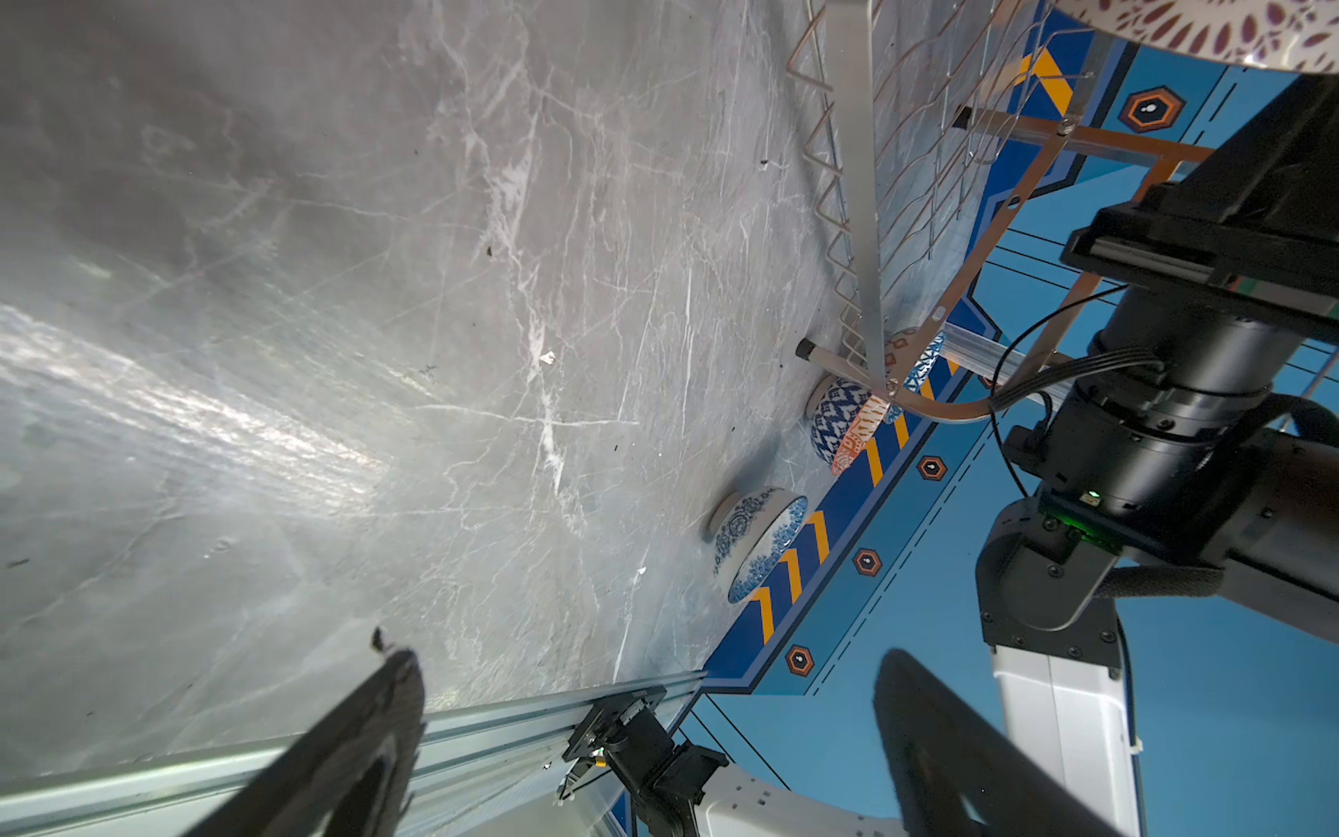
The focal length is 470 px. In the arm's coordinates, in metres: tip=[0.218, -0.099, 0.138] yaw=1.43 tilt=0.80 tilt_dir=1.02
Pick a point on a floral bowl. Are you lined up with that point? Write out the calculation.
Floral bowl: pixel (760, 518)
Spot straight below the gripper: (387, 371)
Offset right in the image: about 0.214 m
Offset up in the image: about -0.245 m
Image right, in the arm's axes = (cos(yaw), sin(yaw)) = (cos(1.43), sin(1.43)) = (0.140, 0.990)
Image up, in the arm's axes = (-sin(yaw), cos(yaw)) = (-0.990, 0.140)
Move = offset right * image right + offset up * image up = 0.214 * (0.140, 0.990) + (-0.245) * (-0.990, 0.140) = (0.273, 0.178) m
Target = tip + move = (0.218, -0.099) + (0.273, 0.178) = (0.491, 0.079) m
Distance to move = sqrt(0.273^2 + 0.178^2) = 0.326 m
Lined up (within 0.02 m)? 0.326 >= 0.02, so no
